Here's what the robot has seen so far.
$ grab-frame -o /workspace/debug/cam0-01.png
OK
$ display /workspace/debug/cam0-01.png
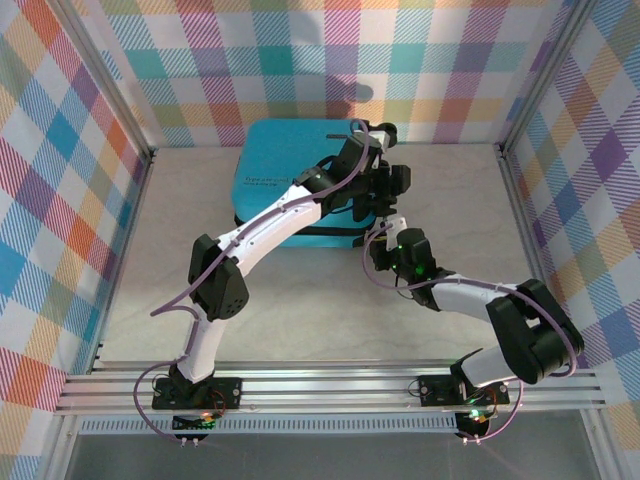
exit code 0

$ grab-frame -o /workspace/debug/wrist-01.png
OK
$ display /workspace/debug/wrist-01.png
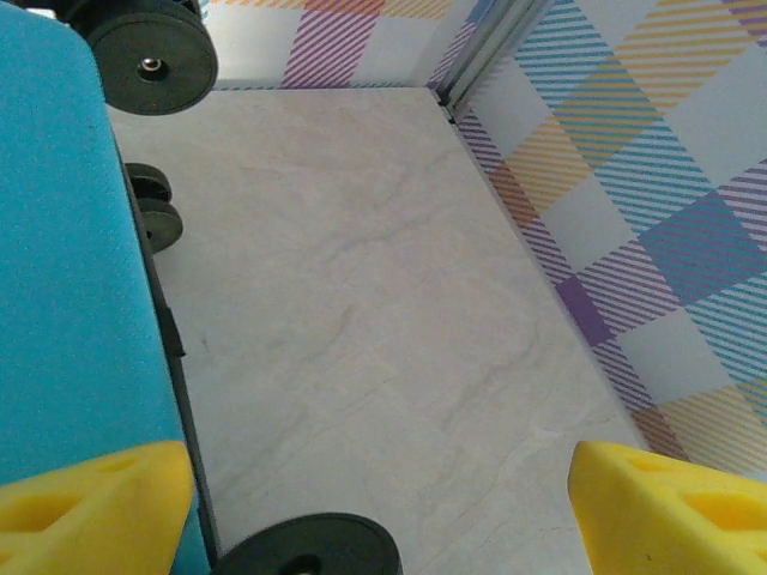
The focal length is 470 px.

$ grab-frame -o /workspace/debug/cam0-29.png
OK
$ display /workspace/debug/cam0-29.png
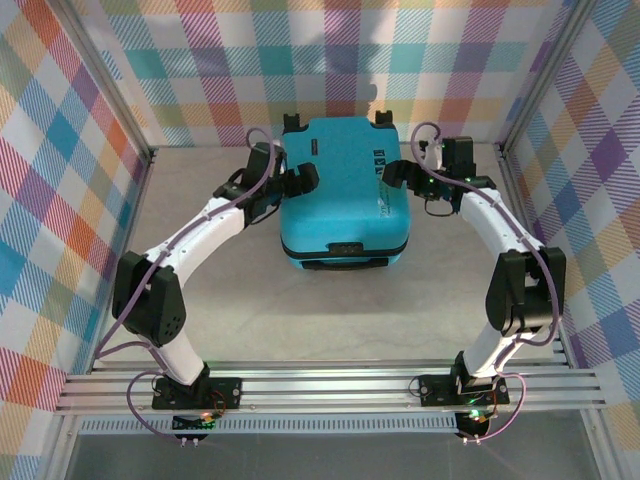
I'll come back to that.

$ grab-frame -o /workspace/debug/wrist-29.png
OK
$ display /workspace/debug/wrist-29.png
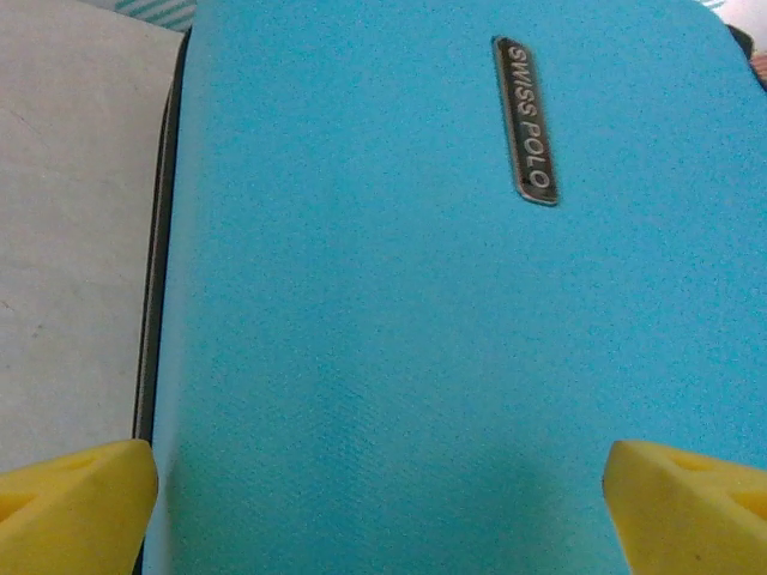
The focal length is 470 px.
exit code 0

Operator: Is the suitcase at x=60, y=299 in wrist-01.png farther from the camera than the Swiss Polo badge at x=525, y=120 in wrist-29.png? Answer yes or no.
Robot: No.
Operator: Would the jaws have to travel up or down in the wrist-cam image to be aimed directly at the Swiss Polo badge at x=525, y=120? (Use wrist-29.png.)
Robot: Up.
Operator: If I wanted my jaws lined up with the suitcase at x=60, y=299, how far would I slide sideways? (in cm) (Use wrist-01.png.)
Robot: 7.1 centimetres to the left.
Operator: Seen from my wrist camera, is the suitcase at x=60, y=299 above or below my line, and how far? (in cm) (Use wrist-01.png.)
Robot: 2.5 centimetres up.
